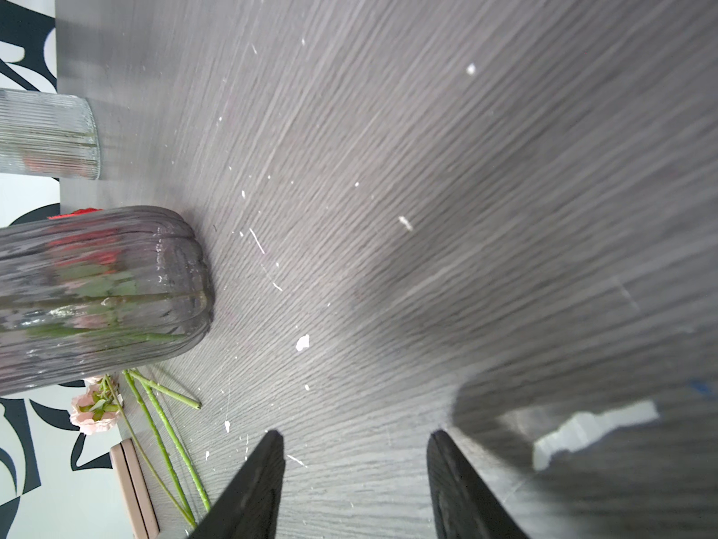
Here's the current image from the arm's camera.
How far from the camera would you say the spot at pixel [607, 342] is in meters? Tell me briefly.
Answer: About 0.067 metres.
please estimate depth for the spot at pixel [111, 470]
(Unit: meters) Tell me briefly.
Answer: It's 0.650 metres away.
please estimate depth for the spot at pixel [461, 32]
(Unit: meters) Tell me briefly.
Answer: That's 0.077 metres.
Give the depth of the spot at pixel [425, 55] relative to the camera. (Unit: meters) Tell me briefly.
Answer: Looks like 0.085 metres.
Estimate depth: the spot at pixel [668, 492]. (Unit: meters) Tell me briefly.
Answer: 0.064 metres.
